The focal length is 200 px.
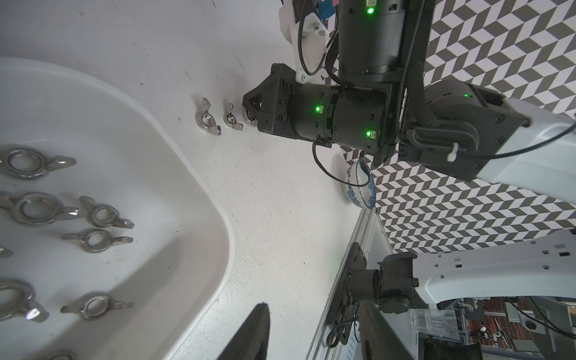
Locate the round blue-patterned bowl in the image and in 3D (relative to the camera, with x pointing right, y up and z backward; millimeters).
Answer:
(361, 195), at (132, -11, -447)

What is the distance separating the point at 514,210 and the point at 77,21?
29.95 inches

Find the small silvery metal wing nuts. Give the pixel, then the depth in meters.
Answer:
[122,240], 0.150 meters

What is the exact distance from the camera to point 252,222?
0.866 ft

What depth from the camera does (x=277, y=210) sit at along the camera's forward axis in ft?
0.999

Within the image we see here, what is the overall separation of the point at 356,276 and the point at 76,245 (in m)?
0.392

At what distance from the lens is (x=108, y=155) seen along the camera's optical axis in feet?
0.511

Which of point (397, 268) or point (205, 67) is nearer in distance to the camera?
point (205, 67)

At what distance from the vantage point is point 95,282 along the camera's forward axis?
0.142 m

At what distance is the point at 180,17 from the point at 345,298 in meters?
0.470

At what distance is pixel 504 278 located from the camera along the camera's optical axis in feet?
0.829

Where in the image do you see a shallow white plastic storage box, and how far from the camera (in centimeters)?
(199, 199), 16.2 centimeters

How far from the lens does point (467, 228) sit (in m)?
0.542

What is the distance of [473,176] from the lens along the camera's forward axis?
0.598 ft

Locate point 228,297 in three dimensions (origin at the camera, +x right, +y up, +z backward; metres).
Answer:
(-0.081, -0.111, -0.222)

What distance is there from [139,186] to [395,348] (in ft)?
0.663

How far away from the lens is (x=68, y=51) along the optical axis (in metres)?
0.155

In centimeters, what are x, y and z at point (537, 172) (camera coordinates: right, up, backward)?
(20.0, 1.4, -17.0)

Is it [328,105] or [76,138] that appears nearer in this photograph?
[76,138]
